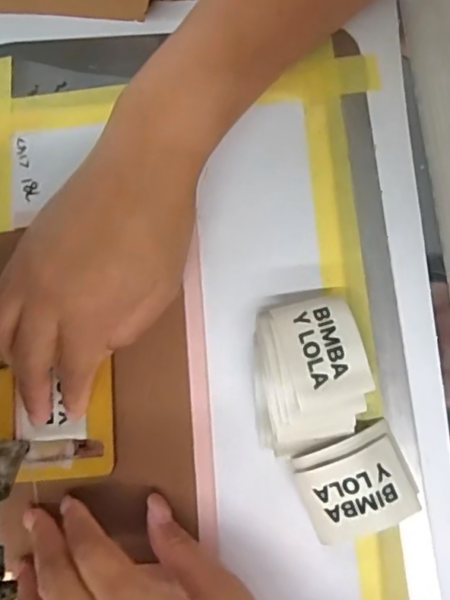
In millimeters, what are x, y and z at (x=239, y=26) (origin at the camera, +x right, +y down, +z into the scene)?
(7, -132, 247)

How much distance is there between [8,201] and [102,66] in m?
0.106

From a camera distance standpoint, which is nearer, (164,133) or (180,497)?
(164,133)

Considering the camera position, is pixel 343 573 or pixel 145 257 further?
pixel 343 573

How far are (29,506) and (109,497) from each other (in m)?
0.043

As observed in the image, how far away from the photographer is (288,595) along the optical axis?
0.981 feet

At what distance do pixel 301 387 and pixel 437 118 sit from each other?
18.5 cm

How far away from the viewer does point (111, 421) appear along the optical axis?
32.2cm

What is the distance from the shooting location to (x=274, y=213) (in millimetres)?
317

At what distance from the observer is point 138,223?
258mm

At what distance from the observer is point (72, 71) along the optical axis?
0.348m

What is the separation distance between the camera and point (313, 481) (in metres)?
0.289

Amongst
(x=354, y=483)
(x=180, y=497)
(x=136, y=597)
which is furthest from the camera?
(x=180, y=497)

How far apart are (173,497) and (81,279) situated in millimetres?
135

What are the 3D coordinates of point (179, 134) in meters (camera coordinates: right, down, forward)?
(-0.022, -0.081, 0.258)

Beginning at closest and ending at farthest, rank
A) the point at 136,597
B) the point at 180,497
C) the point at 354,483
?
1. the point at 136,597
2. the point at 354,483
3. the point at 180,497

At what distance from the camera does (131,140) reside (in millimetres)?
258

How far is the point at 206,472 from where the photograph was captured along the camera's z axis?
0.311 m

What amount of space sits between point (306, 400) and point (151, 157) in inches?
5.66

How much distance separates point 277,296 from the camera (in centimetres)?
31.3

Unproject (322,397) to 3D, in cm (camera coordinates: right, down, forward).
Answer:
(5.1, 4.8, 28.1)

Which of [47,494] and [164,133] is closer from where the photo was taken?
[164,133]

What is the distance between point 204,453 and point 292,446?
51mm
